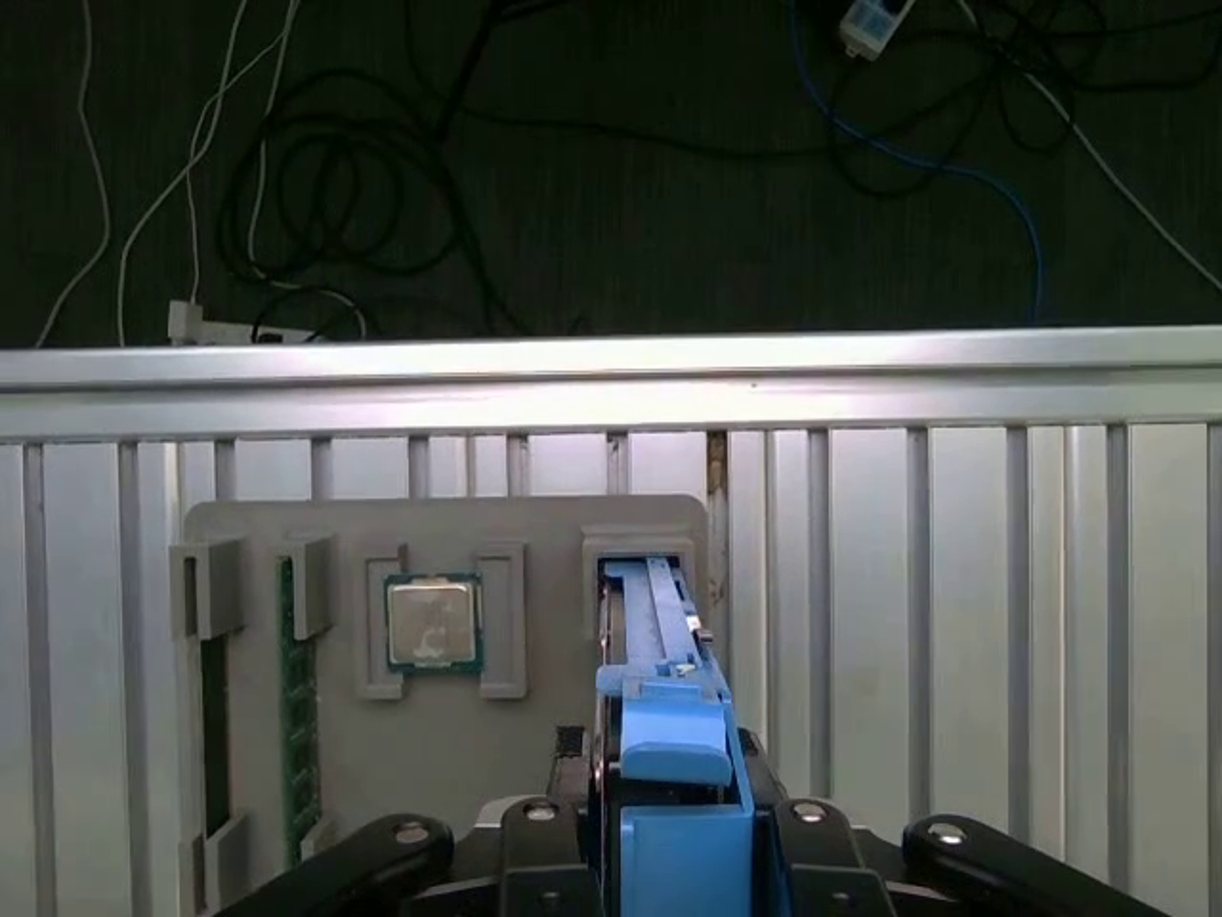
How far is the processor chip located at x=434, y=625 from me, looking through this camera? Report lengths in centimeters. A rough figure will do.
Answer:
The processor chip located at x=434, y=625 sits about 29 cm away.
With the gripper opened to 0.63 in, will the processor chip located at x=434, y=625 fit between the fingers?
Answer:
No.
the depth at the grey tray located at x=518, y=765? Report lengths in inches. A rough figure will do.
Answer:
About 12 in.
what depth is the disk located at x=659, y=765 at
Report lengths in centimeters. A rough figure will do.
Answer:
Roughly 12 cm.
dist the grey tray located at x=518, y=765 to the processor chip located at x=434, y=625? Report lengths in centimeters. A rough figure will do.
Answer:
7 cm or so.
